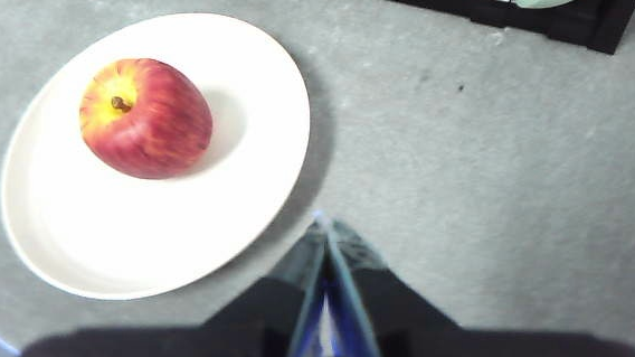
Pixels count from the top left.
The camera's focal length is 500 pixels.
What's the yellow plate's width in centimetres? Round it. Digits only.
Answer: 20
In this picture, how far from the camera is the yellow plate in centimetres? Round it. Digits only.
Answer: 32
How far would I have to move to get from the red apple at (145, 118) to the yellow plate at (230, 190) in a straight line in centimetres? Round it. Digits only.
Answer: 7
